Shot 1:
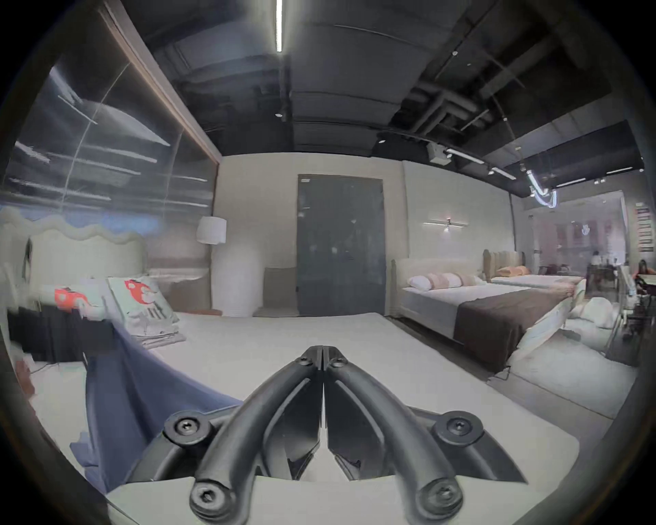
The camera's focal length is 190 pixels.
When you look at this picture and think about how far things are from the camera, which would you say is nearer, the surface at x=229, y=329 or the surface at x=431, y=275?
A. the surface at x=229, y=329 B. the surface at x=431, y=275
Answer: A. the surface at x=229, y=329
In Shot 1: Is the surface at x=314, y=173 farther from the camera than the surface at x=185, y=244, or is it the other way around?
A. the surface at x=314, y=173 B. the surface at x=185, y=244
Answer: A. the surface at x=314, y=173
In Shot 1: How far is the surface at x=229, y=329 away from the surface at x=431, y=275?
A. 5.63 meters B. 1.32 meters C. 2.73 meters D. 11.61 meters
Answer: C. 2.73 meters
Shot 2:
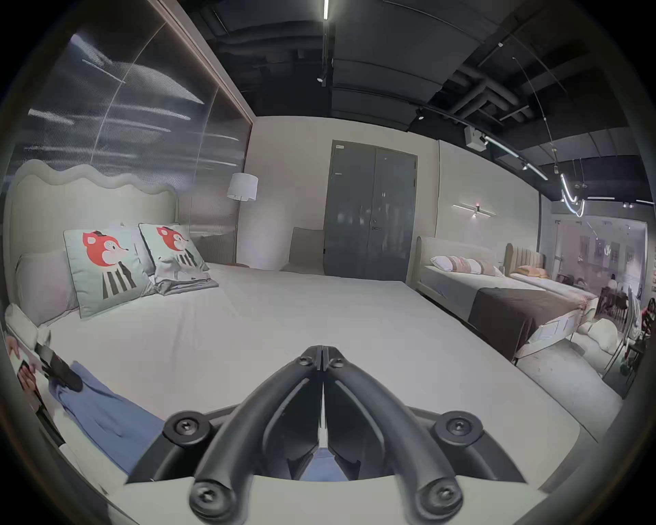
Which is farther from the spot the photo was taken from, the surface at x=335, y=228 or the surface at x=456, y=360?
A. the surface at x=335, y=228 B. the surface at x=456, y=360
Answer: A. the surface at x=335, y=228
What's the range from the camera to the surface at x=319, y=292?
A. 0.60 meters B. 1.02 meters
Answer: B. 1.02 meters
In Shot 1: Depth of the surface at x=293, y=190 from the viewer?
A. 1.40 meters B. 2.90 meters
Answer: B. 2.90 meters
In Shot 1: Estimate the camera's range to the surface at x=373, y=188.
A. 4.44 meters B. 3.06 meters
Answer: B. 3.06 meters
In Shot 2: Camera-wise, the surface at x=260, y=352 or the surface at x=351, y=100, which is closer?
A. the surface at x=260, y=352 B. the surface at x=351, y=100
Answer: A. the surface at x=260, y=352
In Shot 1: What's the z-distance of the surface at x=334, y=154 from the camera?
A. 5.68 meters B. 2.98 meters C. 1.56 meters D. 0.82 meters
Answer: B. 2.98 meters
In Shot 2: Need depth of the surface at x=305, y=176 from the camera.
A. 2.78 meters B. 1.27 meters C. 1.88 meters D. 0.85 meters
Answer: A. 2.78 meters
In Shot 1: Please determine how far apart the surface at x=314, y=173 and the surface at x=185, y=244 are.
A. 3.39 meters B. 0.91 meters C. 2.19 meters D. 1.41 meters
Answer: C. 2.19 meters
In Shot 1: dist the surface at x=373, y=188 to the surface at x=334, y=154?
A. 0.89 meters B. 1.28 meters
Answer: A. 0.89 meters
